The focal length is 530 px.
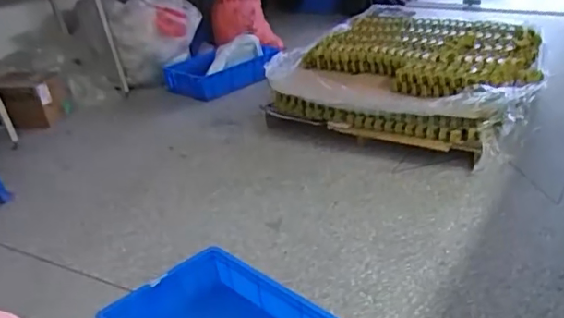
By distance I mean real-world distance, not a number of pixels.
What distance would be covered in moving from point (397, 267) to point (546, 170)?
89.5 centimetres

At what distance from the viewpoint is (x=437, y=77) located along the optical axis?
2.49 meters

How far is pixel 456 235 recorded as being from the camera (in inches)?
70.91

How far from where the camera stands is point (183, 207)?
222.7cm

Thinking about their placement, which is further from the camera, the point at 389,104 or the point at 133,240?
the point at 389,104

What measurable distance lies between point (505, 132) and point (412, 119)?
416 mm

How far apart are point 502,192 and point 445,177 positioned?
29.0cm

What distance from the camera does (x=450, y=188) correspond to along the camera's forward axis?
2.16 meters

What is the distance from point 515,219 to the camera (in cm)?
182.4

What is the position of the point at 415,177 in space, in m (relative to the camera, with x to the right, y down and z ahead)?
(0.590, 0.078, 2.278)

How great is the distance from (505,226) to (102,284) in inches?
55.51

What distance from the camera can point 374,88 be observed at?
2.64m

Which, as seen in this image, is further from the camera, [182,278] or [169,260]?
[169,260]

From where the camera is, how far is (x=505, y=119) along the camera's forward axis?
7.369 feet

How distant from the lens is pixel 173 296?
1586mm

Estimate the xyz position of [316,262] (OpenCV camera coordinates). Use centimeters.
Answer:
(12.1, 35.2, 179.5)

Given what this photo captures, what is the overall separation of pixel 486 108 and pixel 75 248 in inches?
68.95

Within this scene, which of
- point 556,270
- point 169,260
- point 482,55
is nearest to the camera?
point 556,270

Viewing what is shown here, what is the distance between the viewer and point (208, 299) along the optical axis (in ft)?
5.18

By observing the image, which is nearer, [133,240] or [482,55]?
[133,240]

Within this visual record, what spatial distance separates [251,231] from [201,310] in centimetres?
49.7

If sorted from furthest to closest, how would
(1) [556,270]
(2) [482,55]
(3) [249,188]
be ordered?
(2) [482,55] → (3) [249,188] → (1) [556,270]

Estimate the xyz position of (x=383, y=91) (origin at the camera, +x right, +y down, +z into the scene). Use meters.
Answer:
(0.506, -0.324, 2.612)
